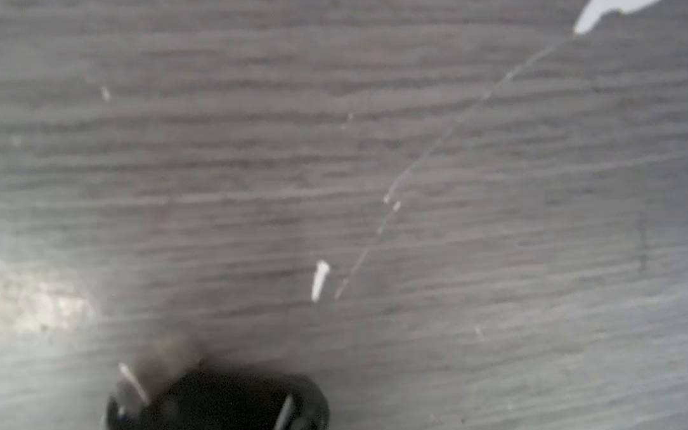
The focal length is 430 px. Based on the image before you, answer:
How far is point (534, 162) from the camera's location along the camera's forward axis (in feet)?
0.333

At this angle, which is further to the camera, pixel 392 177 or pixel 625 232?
pixel 625 232

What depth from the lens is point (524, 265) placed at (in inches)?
4.24

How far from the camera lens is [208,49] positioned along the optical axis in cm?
7.5

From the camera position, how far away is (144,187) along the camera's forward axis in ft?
0.253

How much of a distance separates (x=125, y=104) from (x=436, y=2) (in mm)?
62

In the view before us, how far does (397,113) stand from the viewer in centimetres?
8.9

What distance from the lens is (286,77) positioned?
0.080 m

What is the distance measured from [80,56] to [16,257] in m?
0.037

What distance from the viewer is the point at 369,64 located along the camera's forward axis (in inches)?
3.33

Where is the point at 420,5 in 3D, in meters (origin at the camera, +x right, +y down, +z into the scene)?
(0.014, -0.038, 0.085)

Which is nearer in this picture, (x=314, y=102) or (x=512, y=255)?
(x=314, y=102)

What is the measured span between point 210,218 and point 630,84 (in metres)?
0.097

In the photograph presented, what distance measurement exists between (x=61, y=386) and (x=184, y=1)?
7.5 cm

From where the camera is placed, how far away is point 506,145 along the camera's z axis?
0.098 m

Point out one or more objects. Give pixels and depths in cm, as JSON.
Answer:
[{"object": "black fob", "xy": [191, 419], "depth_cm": 9.1}]

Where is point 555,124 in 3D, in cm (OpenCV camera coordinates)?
(4.6, -1.9, 10.0)
